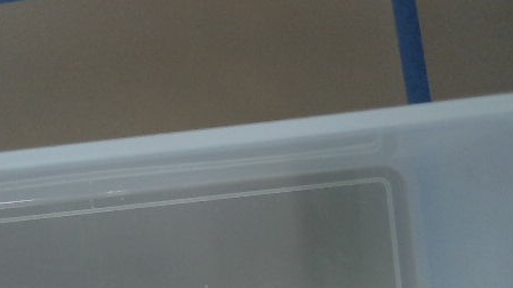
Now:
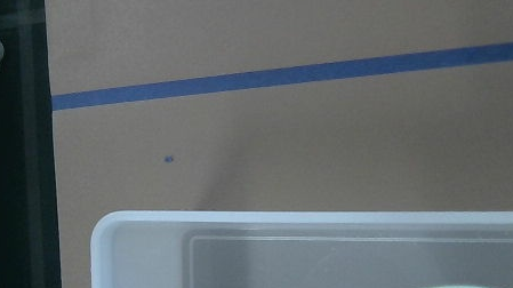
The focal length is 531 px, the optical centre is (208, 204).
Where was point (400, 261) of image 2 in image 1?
[7, 248]
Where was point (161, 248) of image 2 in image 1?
out of view
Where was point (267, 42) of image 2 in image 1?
out of view
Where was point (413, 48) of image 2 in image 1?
out of view
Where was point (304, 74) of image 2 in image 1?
out of view
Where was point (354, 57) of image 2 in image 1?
out of view
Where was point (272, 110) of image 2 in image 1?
out of view
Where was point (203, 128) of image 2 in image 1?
out of view
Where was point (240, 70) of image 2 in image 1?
out of view
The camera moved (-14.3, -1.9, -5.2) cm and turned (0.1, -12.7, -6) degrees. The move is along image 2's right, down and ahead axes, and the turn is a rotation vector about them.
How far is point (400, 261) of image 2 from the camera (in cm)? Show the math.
In image 1: (7, 248)
Lens distortion: small
Corrected for the turn = (7, 248) rotated by (-0.1, 12.7, 6) degrees = (130, 232)
Shift in x = 130 - 400 = -270 px
Pixels from centre = 130 - 208 = -78 px
Depth = (focal length * move right - pixels from centre * move ahead) / shift = (531 * (-14.3) - (-78) * (-5.2)) / (-270) = (-7593.3 - 405.6) / (-270) = -7998.9 / (-270) = 29.6 cm
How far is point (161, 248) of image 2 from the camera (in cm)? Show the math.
In image 1: out of view, so can't triangulate
Estimated depth ~ 32.9 cm
